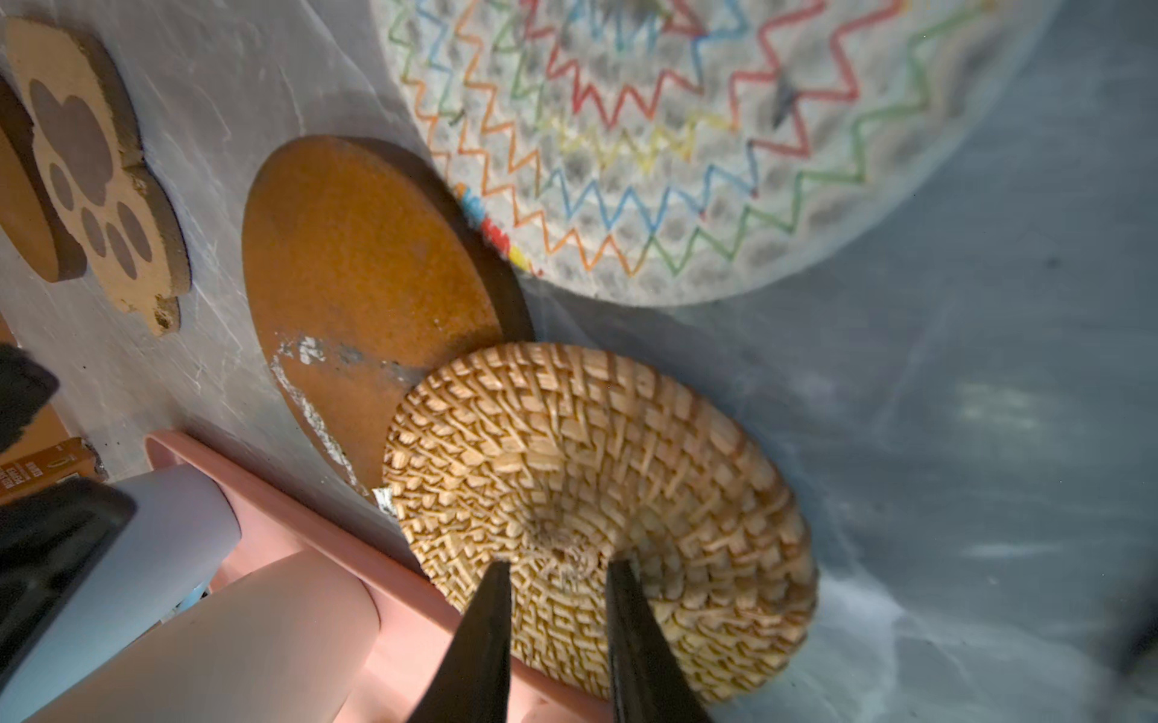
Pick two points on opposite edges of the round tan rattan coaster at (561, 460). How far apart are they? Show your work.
True span ~ 10.1 cm
Opposite edges: (425, 379), (784, 666)
Span in the image = sqrt((784 - 425)**2 + (666 - 379)**2) = 460 px
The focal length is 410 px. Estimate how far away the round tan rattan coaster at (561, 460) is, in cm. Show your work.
Distance = focal length * true span / span in the image = 410 * 10.1 / 460 = 9.0 cm
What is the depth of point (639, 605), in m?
0.077
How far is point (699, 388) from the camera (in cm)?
8.3
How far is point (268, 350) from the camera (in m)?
0.141
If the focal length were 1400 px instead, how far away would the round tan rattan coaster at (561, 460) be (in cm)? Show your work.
Distance = focal length * true span / span in the image = 1400 * 10.1 / 460 = 30.7 cm
